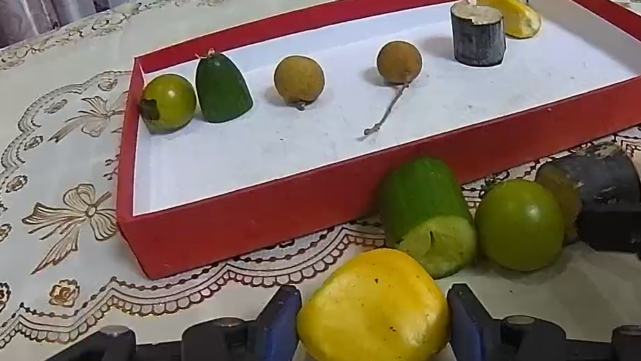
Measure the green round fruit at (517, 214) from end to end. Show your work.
Physical size ≈ 3.5 cm
Opposite edges: (510, 180), (530, 271)
Size in the image = √((530 - 510)² + (271 - 180)²) = 93 px
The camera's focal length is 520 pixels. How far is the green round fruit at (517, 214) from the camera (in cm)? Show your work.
Distance from the camera = focal length × physical size / size in the image = 520 × 3.5 / 93 = 19.6 cm
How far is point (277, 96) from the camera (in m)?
0.320
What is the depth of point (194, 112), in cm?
31.6
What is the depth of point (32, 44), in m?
0.514
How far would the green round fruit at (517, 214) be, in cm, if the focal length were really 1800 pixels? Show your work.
Distance from the camera = focal length × physical size / size in the image = 1800 × 3.5 / 93 = 67.7 cm
